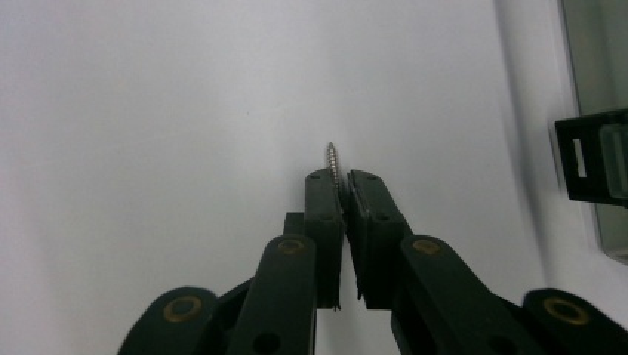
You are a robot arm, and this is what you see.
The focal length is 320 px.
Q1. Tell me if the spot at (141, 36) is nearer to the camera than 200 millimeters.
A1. Yes

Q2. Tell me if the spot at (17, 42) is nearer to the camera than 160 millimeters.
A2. Yes

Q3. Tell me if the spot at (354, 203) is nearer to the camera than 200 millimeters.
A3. Yes

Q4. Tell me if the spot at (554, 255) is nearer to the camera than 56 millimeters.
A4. No

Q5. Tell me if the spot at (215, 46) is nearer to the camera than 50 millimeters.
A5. No

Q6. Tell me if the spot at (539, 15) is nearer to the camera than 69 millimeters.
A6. No

